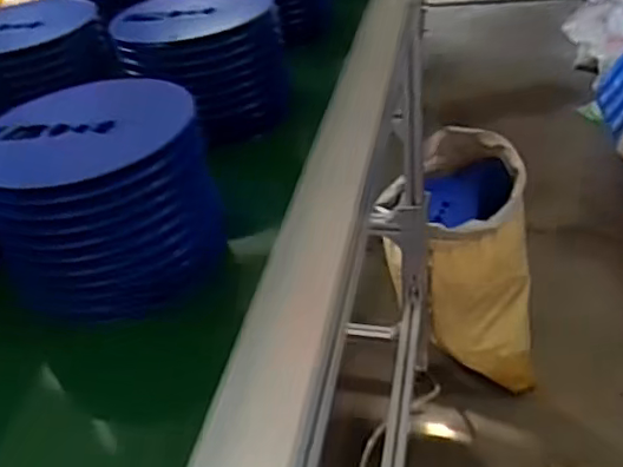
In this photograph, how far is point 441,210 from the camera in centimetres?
173.8

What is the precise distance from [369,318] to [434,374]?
15.50 inches

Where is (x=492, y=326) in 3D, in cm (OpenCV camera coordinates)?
(46.3, 23.7, 180.7)

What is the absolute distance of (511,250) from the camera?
1677 millimetres

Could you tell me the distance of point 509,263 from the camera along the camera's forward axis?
1.69 metres

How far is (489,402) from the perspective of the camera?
73.70 inches

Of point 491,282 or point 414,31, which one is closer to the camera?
point 414,31

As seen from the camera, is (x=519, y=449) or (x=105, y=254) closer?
(x=105, y=254)

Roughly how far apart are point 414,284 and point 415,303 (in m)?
0.04

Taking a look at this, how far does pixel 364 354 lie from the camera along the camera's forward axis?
1905 millimetres

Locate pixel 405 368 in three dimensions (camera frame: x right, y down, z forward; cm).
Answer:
(19.8, 28.7, 148.8)

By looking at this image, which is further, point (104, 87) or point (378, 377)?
point (378, 377)

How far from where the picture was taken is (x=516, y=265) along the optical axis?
5.573ft

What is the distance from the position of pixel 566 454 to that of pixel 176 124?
1622 mm

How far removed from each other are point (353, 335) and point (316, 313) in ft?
4.83

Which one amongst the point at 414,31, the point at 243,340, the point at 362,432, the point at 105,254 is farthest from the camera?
the point at 362,432

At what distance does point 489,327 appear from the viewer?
1788 millimetres

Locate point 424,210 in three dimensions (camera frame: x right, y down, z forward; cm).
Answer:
(25.9, -5.3, 161.9)

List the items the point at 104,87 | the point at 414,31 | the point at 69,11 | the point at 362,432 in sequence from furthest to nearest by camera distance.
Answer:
the point at 362,432 → the point at 414,31 → the point at 69,11 → the point at 104,87

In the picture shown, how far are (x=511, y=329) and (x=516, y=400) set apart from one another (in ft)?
0.64

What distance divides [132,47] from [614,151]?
1882 millimetres

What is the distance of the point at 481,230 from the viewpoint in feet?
5.37

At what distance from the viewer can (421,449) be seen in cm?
178.8
